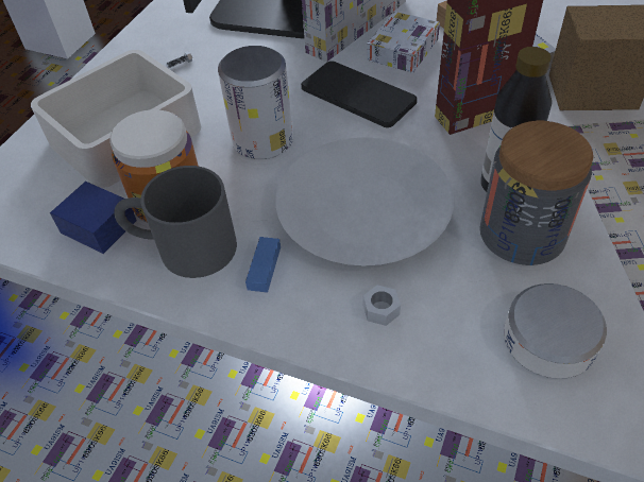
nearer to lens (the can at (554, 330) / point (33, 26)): the can at (554, 330)
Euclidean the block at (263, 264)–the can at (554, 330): 282 millimeters
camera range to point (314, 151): 751 millimeters
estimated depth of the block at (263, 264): 655 millimeters
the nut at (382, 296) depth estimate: 631 millimeters
